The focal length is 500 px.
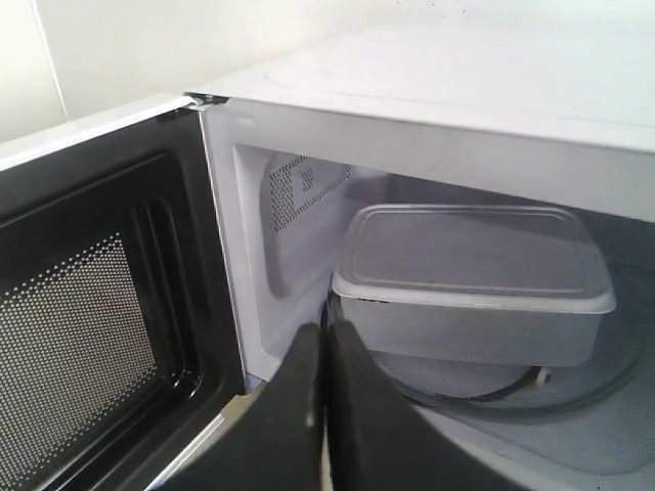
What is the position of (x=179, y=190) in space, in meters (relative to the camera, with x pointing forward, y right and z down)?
(0.309, -0.089, -0.021)

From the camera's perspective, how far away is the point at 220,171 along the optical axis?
31.2cm

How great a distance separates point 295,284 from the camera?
0.432 m

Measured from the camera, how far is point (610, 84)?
0.281 metres

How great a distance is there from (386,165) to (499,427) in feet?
0.650

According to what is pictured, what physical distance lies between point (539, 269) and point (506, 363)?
0.070 m

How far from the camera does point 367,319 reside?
362 millimetres

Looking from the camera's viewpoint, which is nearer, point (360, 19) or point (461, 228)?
point (461, 228)

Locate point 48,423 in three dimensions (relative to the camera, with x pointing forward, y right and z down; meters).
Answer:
(0.287, -0.156, 0.113)

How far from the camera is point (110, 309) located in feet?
0.990

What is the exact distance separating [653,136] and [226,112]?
21.3 centimetres

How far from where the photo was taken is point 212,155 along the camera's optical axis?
0.319 meters

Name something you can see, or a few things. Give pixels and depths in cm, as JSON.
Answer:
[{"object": "container", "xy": [471, 277], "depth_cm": 35.6}]

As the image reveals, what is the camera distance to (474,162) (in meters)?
0.229

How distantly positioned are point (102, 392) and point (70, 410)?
0.020 metres

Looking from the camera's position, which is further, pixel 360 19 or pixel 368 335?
pixel 360 19

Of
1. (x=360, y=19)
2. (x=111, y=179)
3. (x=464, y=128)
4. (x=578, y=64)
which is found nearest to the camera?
(x=464, y=128)

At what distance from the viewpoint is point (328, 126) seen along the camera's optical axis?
0.863 ft
